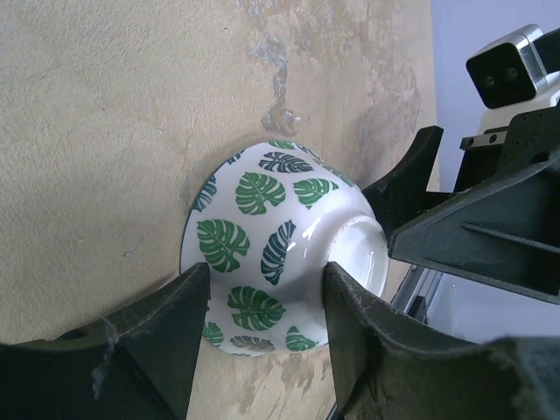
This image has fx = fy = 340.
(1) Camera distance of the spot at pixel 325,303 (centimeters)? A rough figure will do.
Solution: approximately 14 centimeters
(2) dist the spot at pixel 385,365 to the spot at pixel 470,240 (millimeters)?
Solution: approximately 119 millimeters
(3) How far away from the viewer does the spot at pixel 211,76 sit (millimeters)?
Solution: approximately 163 millimeters
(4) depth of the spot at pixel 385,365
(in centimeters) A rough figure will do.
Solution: approximately 6 centimeters
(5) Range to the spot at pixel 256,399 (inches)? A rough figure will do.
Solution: approximately 8 inches
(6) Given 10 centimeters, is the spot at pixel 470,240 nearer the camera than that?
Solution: nope
